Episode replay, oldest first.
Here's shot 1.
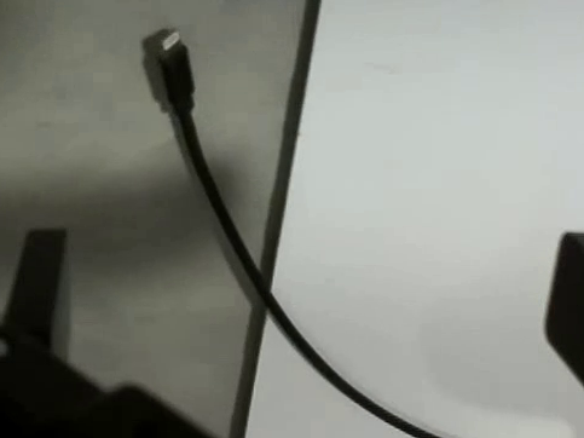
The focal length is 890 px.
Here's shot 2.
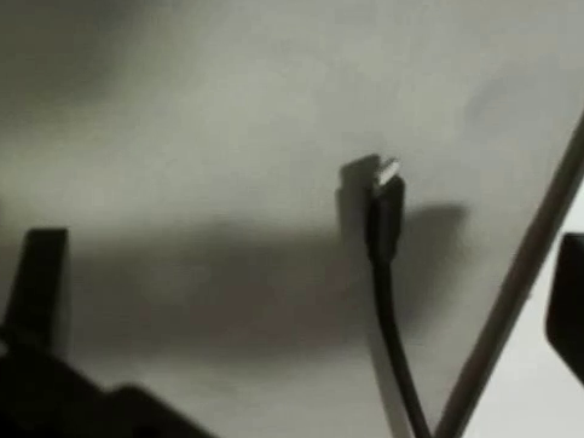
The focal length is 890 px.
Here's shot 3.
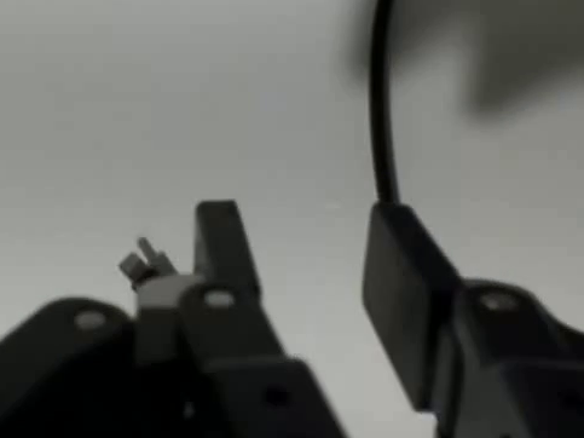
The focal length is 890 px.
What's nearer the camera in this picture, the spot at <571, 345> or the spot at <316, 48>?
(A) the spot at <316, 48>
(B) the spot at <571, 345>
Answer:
B
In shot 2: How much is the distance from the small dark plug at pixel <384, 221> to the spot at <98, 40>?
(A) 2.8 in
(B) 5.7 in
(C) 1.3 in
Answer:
A
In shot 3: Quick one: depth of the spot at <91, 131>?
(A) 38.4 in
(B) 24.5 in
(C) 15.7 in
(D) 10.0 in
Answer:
D
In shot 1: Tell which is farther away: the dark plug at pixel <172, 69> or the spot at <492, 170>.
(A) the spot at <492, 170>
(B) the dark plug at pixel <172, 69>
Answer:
A
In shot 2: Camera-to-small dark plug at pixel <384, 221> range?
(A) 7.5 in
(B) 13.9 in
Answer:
A
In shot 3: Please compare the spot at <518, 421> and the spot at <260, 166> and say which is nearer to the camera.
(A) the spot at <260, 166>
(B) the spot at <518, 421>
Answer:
B
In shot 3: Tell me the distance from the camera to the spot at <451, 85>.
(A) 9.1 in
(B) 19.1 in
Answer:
A
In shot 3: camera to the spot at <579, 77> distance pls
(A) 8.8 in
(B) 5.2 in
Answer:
A
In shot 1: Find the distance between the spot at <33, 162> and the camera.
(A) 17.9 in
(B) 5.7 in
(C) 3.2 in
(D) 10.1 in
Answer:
D
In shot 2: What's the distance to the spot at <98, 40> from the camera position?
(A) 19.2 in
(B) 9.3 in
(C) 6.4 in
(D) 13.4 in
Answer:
C
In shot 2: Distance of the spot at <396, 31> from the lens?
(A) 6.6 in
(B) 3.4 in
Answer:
A
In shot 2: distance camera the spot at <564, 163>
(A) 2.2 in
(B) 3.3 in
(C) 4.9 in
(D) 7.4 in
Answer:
D
